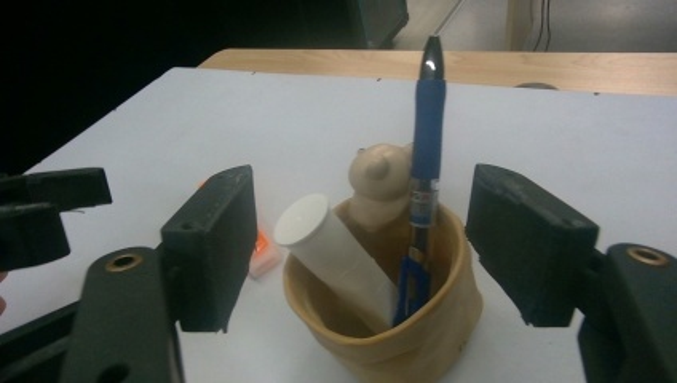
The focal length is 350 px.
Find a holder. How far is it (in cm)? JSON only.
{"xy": [412, 355], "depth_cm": 13.2}
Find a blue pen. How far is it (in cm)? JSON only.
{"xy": [423, 192], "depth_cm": 14.1}
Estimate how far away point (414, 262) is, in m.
0.150
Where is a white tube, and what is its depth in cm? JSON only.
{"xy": [339, 252], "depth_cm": 13.9}
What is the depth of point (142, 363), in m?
0.047
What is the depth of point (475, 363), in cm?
17.3
